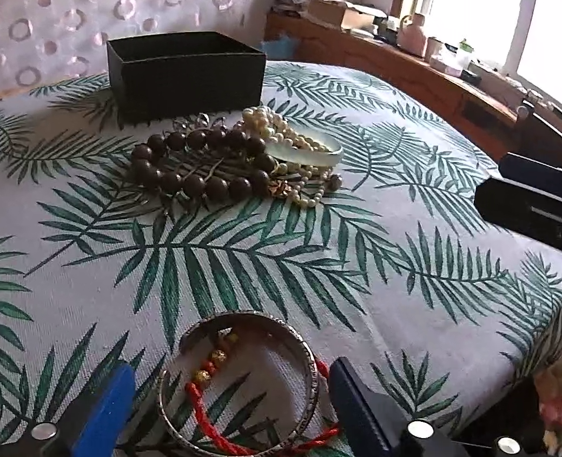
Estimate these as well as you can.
Q: Compare the depth of the surface at (x=492, y=100) and the surface at (x=376, y=48); which is closer to the camera?
A: The surface at (x=492, y=100)
Q: Compare the depth of the surface at (x=462, y=154) and the surface at (x=257, y=165); which is closer to the camera?
A: The surface at (x=257, y=165)
Q: Compare the depth of the surface at (x=81, y=214) and the surface at (x=213, y=306); which is closer to the camera?
A: The surface at (x=213, y=306)
Q: How far does the camera sit from the surface at (x=309, y=400)? Roughly is fine.
A: 11 centimetres
